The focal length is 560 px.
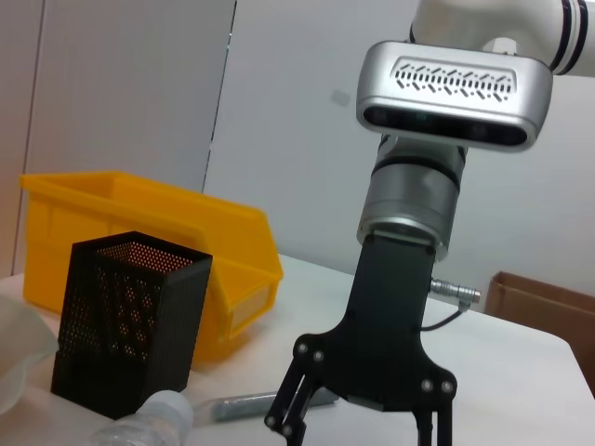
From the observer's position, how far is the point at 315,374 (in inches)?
11.42

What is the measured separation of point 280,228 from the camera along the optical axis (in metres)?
0.97

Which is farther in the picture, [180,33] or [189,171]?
[189,171]

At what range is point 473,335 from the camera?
730 mm

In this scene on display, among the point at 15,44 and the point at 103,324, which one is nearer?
the point at 103,324

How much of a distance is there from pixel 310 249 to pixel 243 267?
372 millimetres

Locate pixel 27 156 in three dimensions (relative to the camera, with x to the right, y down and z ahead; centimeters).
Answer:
(-26.9, -7.0, 58.3)

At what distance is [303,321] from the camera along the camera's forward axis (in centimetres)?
65.3

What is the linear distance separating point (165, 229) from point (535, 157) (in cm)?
249.8

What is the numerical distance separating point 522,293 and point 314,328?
218.7cm

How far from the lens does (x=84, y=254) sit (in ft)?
1.23

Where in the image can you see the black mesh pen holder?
[131, 321]

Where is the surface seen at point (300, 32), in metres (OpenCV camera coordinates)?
(0.015, -0.309, 0.908)

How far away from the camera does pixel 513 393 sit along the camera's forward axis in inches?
22.83

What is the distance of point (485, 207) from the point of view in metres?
2.73

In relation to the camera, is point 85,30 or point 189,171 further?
point 189,171

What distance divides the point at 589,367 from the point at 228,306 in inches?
97.65

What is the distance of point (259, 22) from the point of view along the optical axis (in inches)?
36.34
